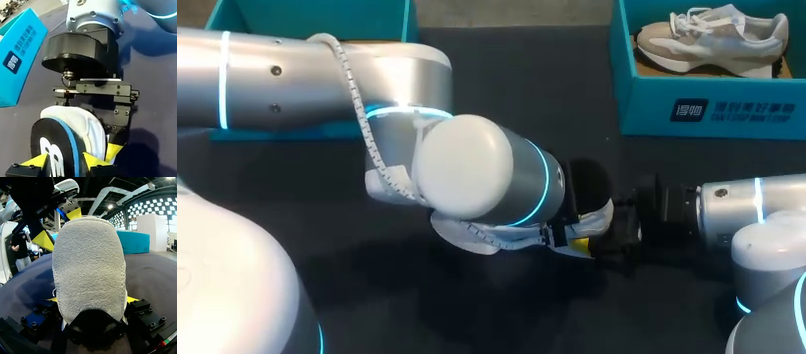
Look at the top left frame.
[INFO] more remote of the point at (124, 84) and the point at (167, 130): the point at (167, 130)
[INFO] the point at (87, 160) camera depth: 9 cm
[INFO] foreground pick, the point at (75, 39) vs the point at (119, 145): the point at (75, 39)
[INFO] Euclidean the point at (119, 145)–the point at (69, 75): 10 cm
